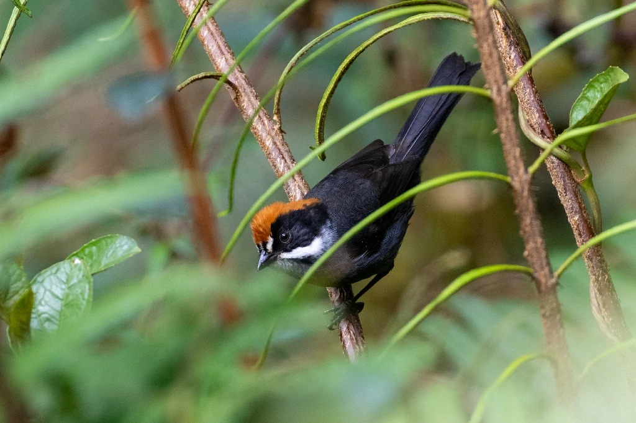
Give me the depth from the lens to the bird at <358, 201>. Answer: Close to 20 in.
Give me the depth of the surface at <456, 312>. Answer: Close to 13 in.
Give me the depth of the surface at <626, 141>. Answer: Close to 25 in.
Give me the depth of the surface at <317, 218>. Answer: Close to 19 in.
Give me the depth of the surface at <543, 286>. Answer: Close to 10 in.
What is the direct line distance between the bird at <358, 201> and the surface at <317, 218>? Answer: My estimate is 1 in.
